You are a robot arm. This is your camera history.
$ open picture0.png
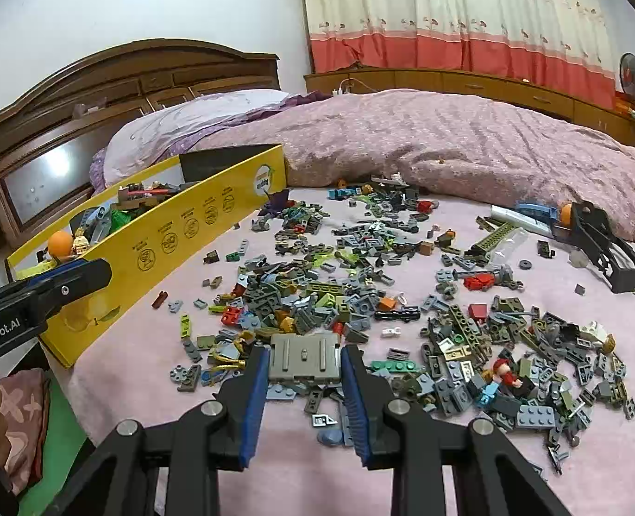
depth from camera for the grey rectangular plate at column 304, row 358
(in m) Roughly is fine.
0.12 meters

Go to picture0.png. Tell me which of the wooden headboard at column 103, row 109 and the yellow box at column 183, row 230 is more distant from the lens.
The wooden headboard

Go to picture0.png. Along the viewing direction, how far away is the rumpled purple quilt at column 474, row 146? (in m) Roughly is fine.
0.43 meters

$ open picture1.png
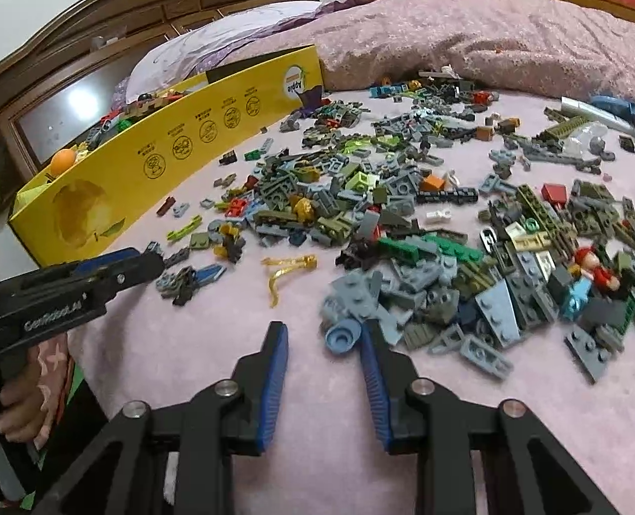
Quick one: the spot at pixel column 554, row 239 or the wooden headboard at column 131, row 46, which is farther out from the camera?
The wooden headboard at column 131, row 46

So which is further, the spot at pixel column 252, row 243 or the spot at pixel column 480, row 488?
The spot at pixel column 252, row 243

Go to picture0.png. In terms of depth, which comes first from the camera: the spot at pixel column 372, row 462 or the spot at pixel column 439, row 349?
The spot at pixel column 372, row 462

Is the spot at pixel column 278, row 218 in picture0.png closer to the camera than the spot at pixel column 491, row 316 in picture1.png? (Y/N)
N

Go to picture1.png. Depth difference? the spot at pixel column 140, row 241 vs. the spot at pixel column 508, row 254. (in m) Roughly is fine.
0.12 meters

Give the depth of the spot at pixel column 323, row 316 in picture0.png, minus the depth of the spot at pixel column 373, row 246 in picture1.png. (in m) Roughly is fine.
0.08 meters

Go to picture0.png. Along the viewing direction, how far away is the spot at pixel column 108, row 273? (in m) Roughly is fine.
0.15 meters

